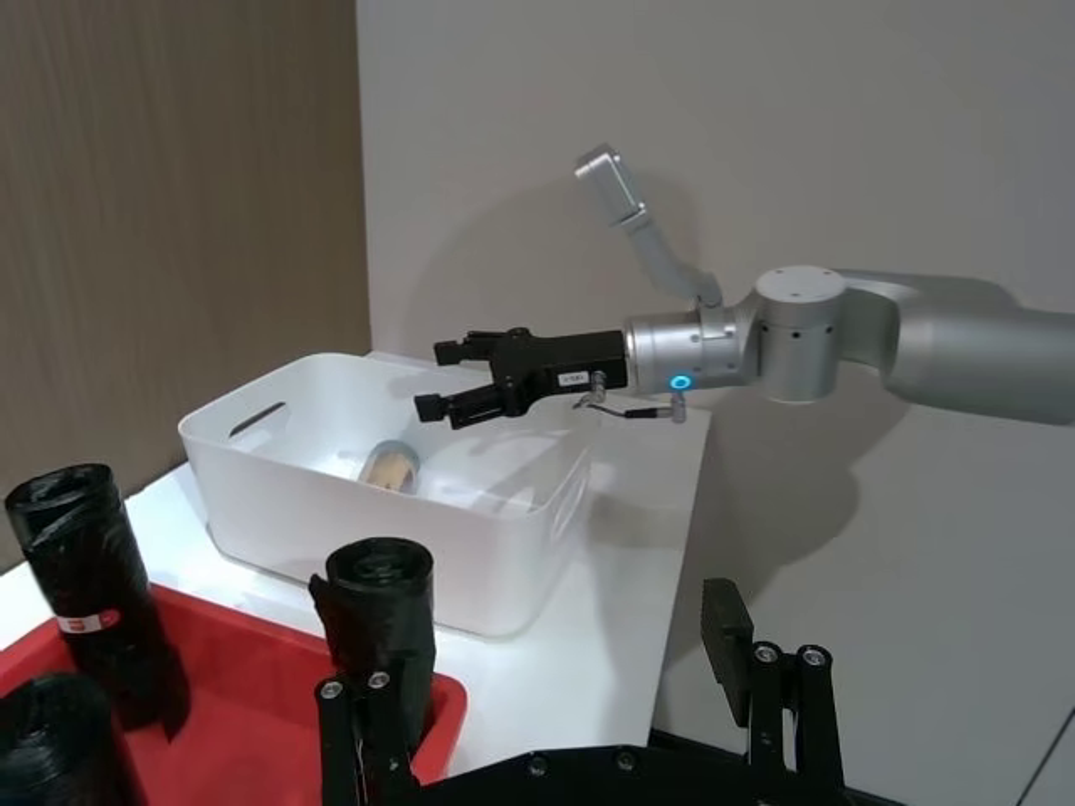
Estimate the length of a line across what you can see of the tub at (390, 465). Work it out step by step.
Actual size ≈ 4.9 cm
Opposite edges: (366, 458), (417, 471)
Size in pixels = √((417 - 366)² + (471 - 458)²) = 53 px
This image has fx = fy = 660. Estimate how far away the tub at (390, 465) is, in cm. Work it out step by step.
Depth = focal length × actual size / size in pixels = 660 × 4.9 / 53 = 61.0 cm
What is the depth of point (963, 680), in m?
0.87
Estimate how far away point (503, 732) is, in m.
0.40
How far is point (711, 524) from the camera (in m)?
0.91
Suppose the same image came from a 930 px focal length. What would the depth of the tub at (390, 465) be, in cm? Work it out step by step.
Depth = focal length × actual size / size in pixels = 930 × 4.9 / 53 = 86.0 cm
